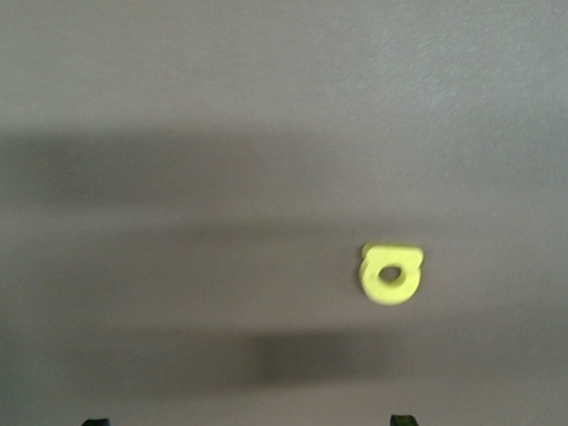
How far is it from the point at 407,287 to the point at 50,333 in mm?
162

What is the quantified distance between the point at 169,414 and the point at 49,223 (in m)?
0.10

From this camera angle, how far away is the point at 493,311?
0.21 metres

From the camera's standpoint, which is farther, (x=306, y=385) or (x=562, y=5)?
(x=306, y=385)

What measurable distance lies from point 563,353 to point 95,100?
23.7 cm

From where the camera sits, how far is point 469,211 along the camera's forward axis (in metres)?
0.20

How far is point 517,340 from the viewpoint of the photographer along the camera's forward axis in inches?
8.44

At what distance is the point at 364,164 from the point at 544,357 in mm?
127

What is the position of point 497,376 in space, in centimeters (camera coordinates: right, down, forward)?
(10.1, 7.8, 21.8)

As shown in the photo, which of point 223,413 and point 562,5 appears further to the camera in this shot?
point 223,413

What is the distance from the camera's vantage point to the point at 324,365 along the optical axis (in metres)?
0.21

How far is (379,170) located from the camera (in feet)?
0.65

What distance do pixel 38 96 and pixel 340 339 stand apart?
163 mm

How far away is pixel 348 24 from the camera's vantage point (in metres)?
0.19

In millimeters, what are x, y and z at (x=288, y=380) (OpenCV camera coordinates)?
(2, 79, 216)

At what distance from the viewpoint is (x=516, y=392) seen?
0.22 meters

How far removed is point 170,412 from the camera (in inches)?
8.61

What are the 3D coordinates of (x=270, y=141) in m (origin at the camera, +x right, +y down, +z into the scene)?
(-0.006, -0.029, 0.194)

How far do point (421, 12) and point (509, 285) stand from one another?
0.399 feet

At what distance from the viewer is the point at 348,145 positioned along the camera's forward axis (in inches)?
7.69
